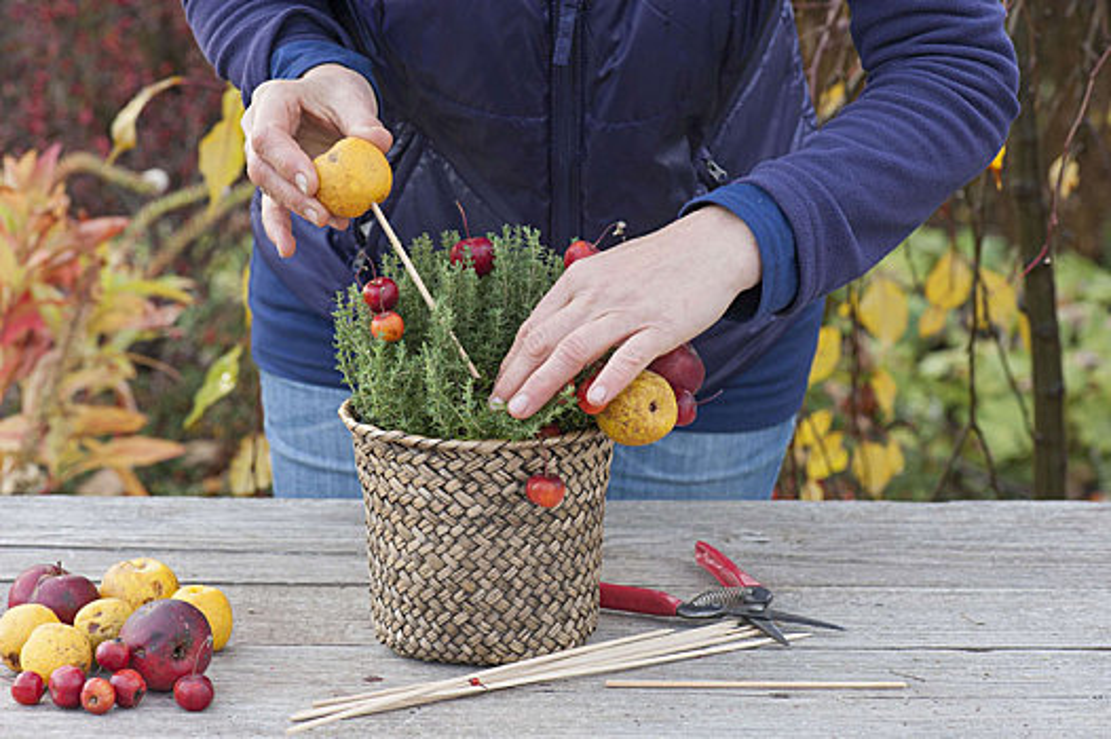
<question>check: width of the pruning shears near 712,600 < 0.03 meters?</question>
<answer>no</answer>
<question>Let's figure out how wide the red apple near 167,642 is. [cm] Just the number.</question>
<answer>6.0</answer>
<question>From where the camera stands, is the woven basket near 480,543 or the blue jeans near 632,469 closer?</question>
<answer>woven basket</answer>
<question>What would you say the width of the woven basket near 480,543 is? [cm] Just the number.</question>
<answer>17.7</answer>
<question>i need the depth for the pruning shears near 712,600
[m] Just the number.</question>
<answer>1.397</answer>
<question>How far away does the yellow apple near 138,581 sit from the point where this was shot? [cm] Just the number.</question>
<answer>134.8</answer>
